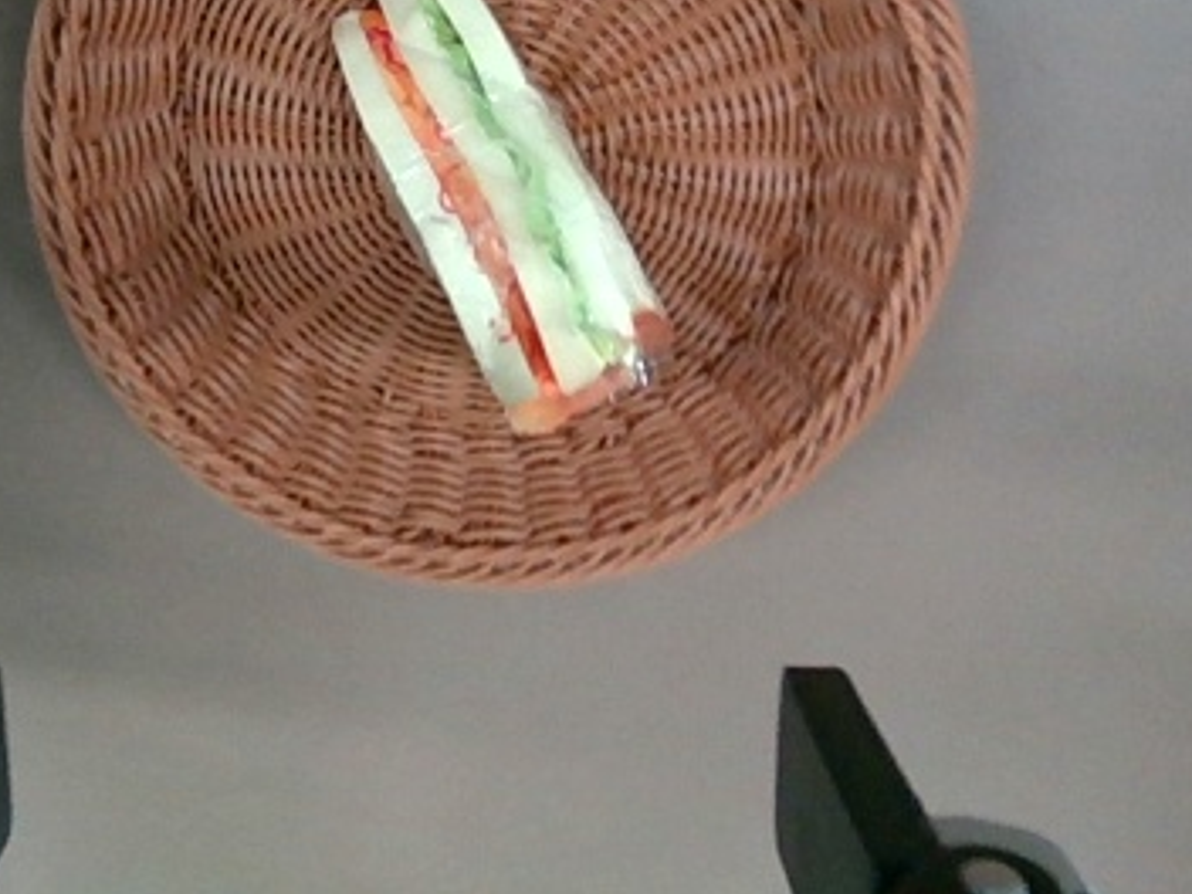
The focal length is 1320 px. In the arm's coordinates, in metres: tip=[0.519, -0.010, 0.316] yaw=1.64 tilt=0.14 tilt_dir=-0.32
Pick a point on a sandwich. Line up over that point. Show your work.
Sandwich: pixel (499, 194)
Spot straight below the gripper: (492, 225)
Error right in the picture ≈ 0.001 m
Error up in the picture ≈ 0.007 m
Picture right, in the arm's axes = (cos(yaw), sin(yaw)) = (cos(1.64), sin(1.64)) = (-0.069, 0.998)
Picture up, in the arm's axes = (-sin(yaw), cos(yaw)) = (-0.998, -0.069)
Move = error right × picture right + error up × picture up = 0.001 × (-0.069, 0.998) + 0.007 × (-0.998, -0.069) = (-0.007, 0.001) m
Goal = tip + move = (0.519, -0.010) + (-0.007, 0.001) = (0.512, -0.009) m
Distance to move = √((-0.007)² + 0.001²) = 0.007 m
Lined up before moving (within 0.02 m)? 0.007 < 0.02, so yes
